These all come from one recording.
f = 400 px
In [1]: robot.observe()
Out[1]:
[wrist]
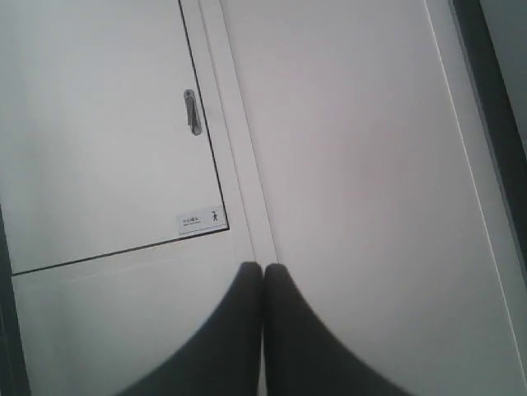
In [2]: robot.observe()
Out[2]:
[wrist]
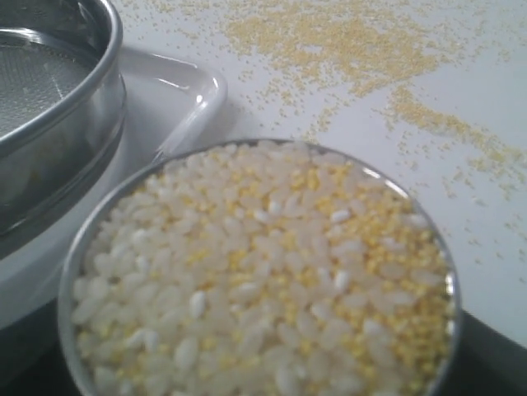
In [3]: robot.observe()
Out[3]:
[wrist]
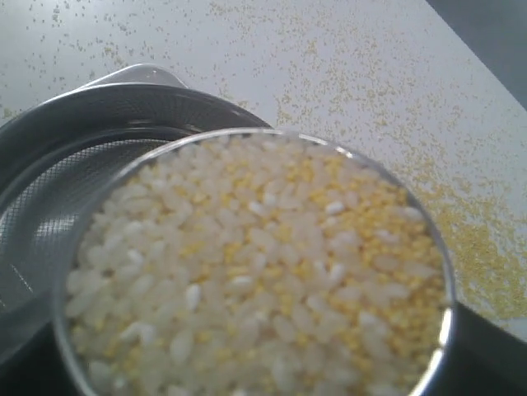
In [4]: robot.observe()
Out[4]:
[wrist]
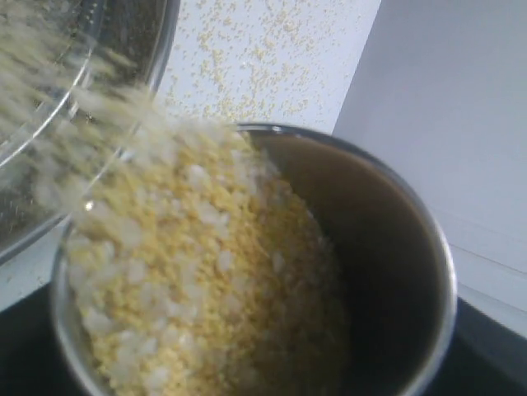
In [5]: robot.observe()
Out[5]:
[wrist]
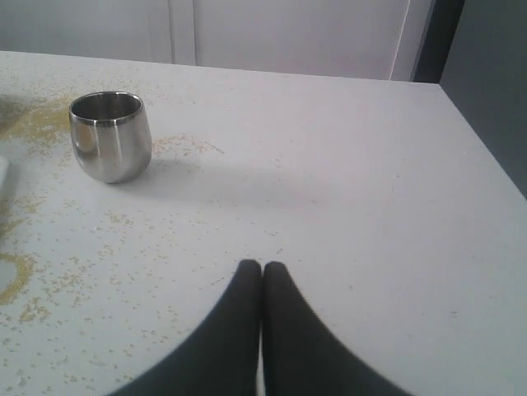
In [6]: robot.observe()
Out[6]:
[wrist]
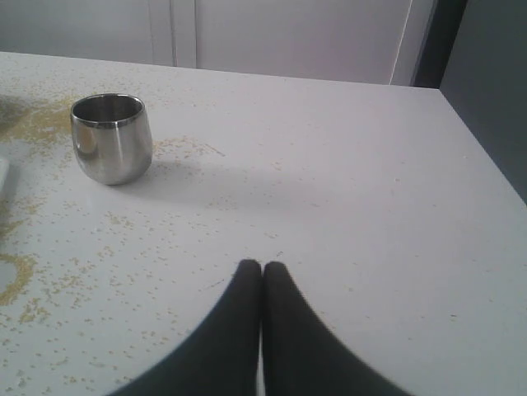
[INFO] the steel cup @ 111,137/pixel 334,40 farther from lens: Pixel 334,40
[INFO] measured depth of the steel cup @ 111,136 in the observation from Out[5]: 0.39 meters
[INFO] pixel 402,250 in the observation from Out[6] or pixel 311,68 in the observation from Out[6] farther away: Pixel 311,68 in the observation from Out[6]
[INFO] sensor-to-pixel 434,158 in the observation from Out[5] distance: 0.50 meters
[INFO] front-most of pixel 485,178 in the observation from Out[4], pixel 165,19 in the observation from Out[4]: Pixel 165,19 in the observation from Out[4]
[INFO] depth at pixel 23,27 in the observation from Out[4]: 0.17 meters
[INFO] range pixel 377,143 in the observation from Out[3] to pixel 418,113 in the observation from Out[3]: 0.08 meters
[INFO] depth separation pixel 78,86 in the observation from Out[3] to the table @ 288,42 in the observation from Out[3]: 0.12 meters
